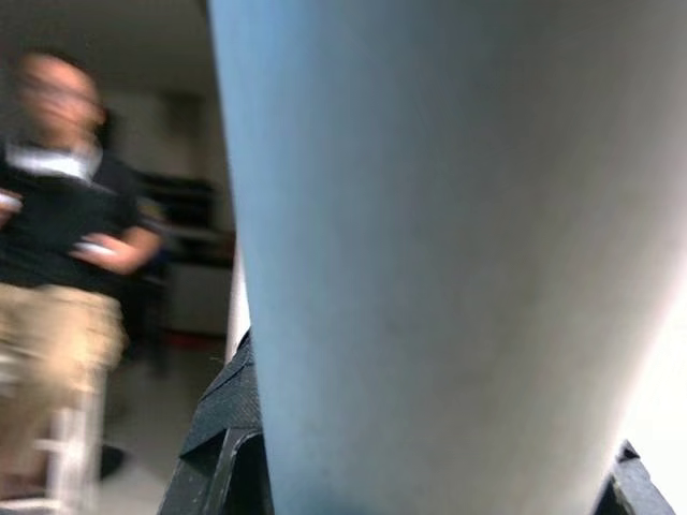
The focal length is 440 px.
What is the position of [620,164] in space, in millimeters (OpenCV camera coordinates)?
(26, -8, 41)

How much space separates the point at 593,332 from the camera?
4.8cm

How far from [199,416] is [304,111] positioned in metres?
0.05

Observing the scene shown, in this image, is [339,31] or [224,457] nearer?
[339,31]

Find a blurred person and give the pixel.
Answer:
(58, 214)

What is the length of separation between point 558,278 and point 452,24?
27 mm

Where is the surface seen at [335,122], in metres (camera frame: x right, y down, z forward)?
(-0.001, -0.013, 0.042)

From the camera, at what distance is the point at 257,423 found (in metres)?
0.07

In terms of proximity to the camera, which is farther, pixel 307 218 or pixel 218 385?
pixel 218 385

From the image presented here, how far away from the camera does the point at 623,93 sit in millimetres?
38

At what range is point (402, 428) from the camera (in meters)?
0.05

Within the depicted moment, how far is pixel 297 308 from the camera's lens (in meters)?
0.05

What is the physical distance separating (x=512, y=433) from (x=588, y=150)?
0.03 m

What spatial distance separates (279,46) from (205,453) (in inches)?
2.27

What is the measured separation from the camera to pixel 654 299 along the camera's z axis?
1.90 inches

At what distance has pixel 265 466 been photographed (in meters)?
0.07

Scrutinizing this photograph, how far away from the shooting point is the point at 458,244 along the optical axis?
0.142ft
